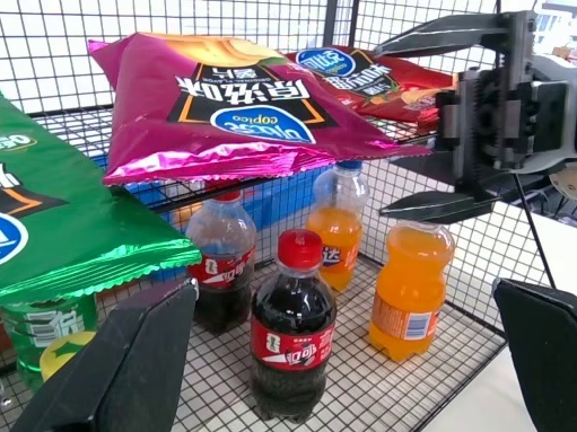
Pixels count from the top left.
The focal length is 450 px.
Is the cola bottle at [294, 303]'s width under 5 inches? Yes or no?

Yes

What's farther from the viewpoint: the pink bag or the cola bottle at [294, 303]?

cola bottle

